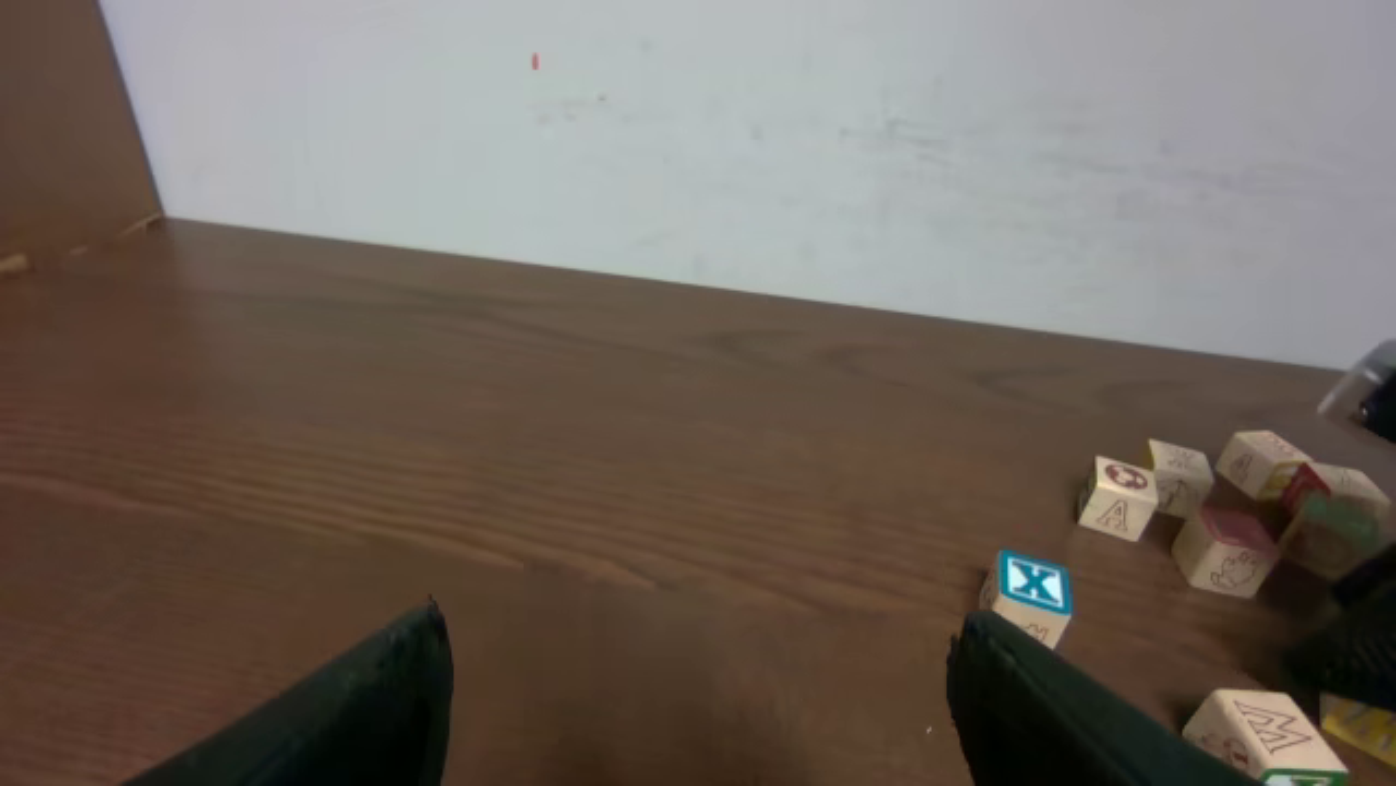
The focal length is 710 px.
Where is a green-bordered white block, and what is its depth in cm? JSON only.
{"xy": [1248, 728], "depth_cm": 25.0}
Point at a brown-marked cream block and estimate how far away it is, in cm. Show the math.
Position in the image: (1117, 503)
Edge pixels: (1108, 533), (1129, 465)
Apparent span = √((1129 - 1108)² + (533 - 465)²) = 71 px
Physical span ≈ 3.9 cm
Distance from the camera = focal length · physical span / apparent span = 710 · 3.9 / 71 = 39.0 cm
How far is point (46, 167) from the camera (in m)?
0.536
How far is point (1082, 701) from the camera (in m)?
0.068
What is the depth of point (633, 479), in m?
0.387
